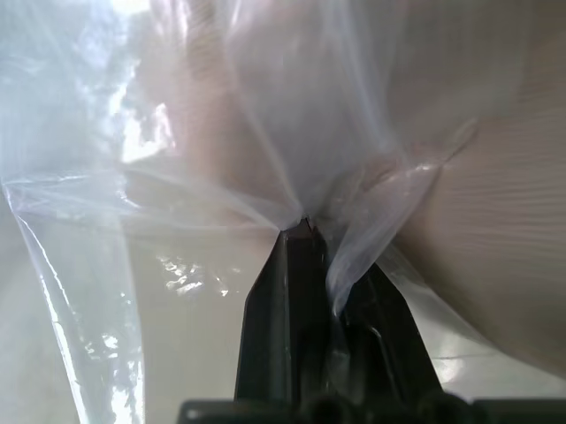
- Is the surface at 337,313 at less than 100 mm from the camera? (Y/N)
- Y
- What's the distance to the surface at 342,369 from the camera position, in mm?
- 65 mm
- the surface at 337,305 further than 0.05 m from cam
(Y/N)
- Y
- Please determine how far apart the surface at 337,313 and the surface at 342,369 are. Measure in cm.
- 1.1 cm
